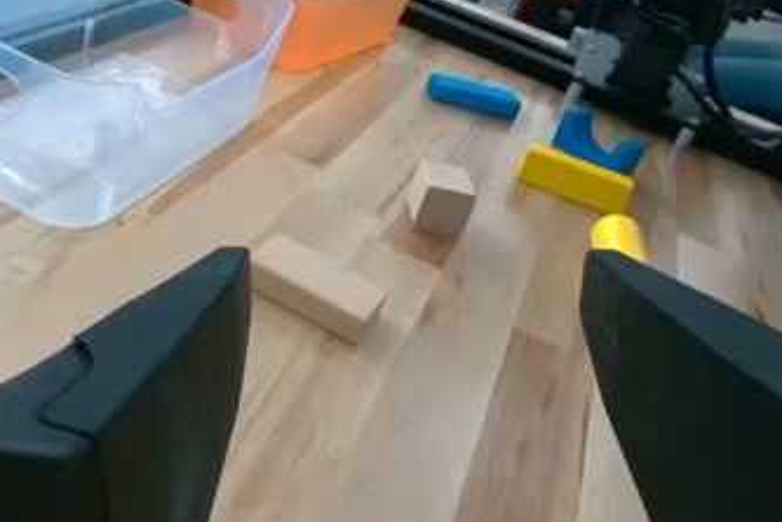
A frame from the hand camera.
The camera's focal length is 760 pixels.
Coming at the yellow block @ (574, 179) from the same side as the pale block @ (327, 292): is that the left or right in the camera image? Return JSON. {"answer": "left"}
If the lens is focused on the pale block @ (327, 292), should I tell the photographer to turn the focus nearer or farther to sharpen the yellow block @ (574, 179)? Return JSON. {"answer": "farther"}
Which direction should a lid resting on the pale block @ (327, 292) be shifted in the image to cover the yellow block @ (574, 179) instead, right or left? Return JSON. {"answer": "right"}
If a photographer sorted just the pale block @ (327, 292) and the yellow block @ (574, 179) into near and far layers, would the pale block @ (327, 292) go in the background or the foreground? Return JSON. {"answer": "the foreground"}
